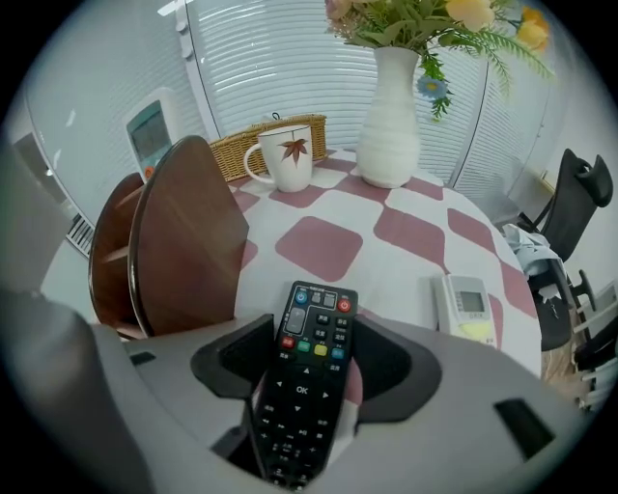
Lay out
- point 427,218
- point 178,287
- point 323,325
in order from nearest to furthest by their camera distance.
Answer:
point 178,287, point 323,325, point 427,218

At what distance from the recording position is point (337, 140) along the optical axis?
0.411 meters

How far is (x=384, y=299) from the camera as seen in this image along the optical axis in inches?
4.34

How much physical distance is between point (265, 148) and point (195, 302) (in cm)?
19.4

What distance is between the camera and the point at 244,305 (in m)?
0.120

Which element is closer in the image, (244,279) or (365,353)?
(365,353)

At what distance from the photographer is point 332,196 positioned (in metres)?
0.212

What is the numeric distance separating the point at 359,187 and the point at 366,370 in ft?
0.762

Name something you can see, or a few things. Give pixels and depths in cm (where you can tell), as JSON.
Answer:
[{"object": "black remote control", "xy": [307, 387]}, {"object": "dark brown wooden holder", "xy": [184, 242], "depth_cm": 7.4}]

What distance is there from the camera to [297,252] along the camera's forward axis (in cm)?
15.2

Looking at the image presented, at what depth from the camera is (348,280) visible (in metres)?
0.126

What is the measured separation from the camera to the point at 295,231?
17.3cm

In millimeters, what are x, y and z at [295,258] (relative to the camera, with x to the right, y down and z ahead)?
(-16, 13, 148)

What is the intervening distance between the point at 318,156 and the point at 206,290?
0.345m

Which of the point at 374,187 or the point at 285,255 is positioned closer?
the point at 285,255

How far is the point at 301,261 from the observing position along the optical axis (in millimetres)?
144

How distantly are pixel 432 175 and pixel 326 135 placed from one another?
0.325 metres

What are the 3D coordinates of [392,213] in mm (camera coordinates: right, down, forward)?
(107, -42, 175)
